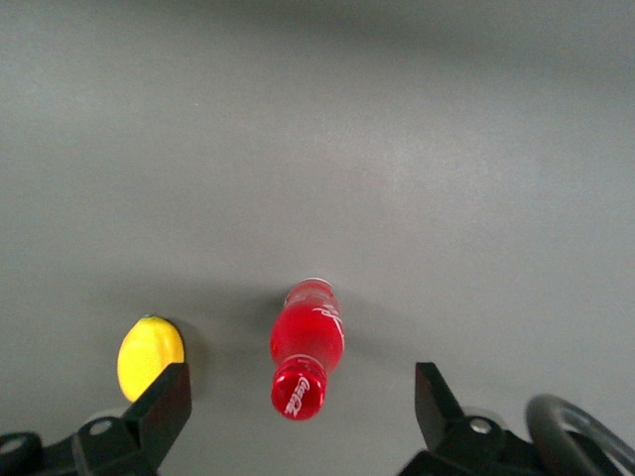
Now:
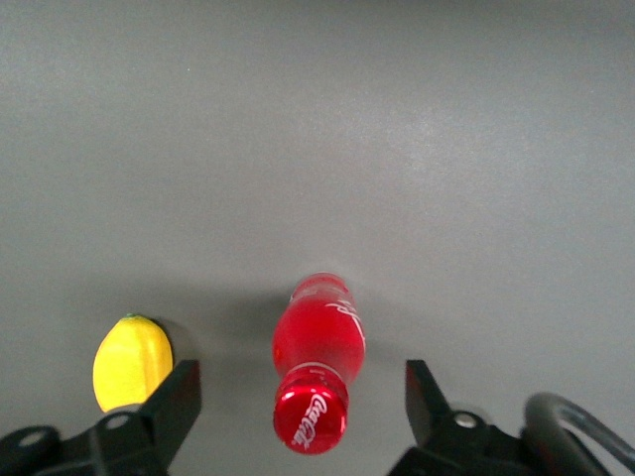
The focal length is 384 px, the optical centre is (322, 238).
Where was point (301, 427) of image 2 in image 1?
[291, 401]
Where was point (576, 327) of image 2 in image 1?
[531, 324]
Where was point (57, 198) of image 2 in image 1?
[82, 215]
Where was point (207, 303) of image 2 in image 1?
[214, 305]
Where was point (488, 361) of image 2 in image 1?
[455, 353]
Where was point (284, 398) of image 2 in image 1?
[279, 380]
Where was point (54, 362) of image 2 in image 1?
[81, 356]
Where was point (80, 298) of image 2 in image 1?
[104, 302]
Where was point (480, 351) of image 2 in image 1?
[448, 345]
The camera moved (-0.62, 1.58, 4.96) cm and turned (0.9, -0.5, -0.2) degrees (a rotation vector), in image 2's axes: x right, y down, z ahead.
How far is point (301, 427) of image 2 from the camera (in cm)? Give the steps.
Same point in image 1: (291, 401)
Lens distortion: small
Without the rotation = (291, 401) rotated by (-0.9, 0.5, 0.2) degrees = (294, 408)
Shift in y = 408 − 427 = -19 px
Pixels from centre = 408 − 238 = 170 px
Depth = (focal length × move down − pixels from centre × move ahead) / shift = (384 × 1.58 − 170 × 4.96) / (-19) = (606.72 − 843.2) / (-19) = -236.48 / (-19) = 12.4 cm
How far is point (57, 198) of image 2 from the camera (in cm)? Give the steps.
Same point in image 1: (82, 215)
Lens distortion: small
Without the rotation = (82, 215) rotated by (-0.9, 0.5, 0.2) degrees = (87, 220)
Shift in x = 87 − 57 = 30 px
Pixels from centre = 87 − 322 = -235 px
Depth = (focal length × move right − pixels from centre × move ahead) / shift = (384 × (-0.62) − (-235) × 4.96) / 30 = (-238.08 − (-1165.6)) / 30 = 927.52 / 30 = 30.9 cm
